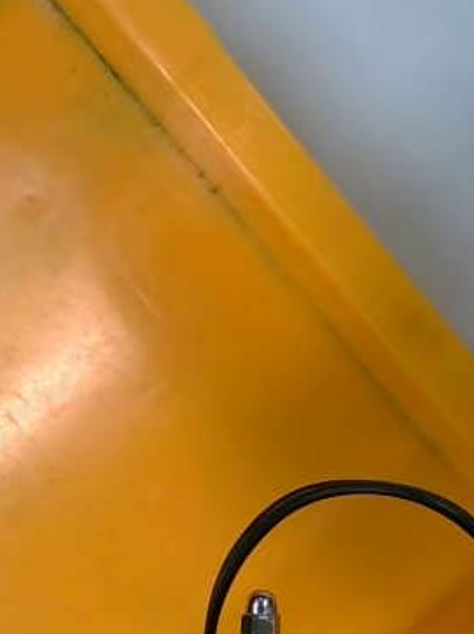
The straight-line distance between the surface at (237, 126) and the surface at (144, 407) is 0.11 metres.
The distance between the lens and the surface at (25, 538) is 0.25 metres.
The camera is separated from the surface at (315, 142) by 0.24 metres.
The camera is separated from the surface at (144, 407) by 0.25 metres.
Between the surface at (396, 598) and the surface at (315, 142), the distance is 0.17 metres.
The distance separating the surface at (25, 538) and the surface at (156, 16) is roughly 0.18 metres.
